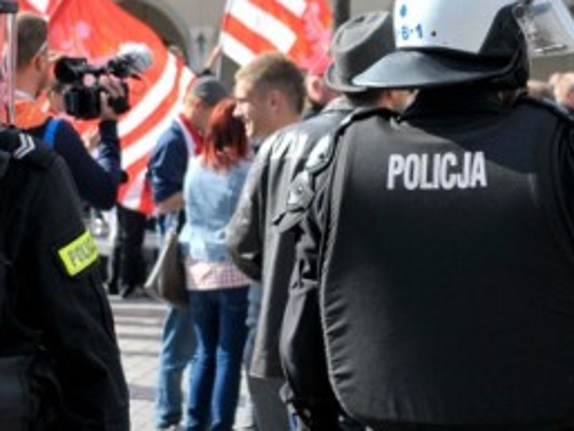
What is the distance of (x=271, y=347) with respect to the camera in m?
5.33

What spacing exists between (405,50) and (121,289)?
519 inches

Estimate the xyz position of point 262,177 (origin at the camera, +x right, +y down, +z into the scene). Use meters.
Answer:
(-0.08, -0.13, 5.76)

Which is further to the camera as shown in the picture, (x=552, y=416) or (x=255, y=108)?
(x=255, y=108)

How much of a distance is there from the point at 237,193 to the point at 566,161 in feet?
15.6

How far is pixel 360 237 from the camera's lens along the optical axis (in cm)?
345

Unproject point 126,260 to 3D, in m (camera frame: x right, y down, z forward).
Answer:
(-1.51, 0.42, 16.40)

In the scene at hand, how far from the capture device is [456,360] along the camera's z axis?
3341 mm

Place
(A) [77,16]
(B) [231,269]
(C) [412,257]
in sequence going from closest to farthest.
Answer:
(C) [412,257] < (B) [231,269] < (A) [77,16]

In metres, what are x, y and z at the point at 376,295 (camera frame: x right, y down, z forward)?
(0.18, 0.16, 3.44)

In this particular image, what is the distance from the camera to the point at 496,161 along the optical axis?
132 inches

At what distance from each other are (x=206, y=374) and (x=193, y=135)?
4.60 ft

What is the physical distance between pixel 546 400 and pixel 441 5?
0.82m

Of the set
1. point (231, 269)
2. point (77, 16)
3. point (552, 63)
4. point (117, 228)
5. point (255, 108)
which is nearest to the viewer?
point (255, 108)

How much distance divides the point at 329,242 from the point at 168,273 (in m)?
5.05

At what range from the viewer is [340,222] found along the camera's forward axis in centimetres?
348

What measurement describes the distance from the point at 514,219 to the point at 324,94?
486 cm

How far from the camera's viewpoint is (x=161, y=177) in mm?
9631

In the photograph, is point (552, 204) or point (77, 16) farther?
point (77, 16)

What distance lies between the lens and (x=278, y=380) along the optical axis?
5.71 metres

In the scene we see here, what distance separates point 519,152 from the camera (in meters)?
3.34

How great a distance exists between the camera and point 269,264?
5.05 m
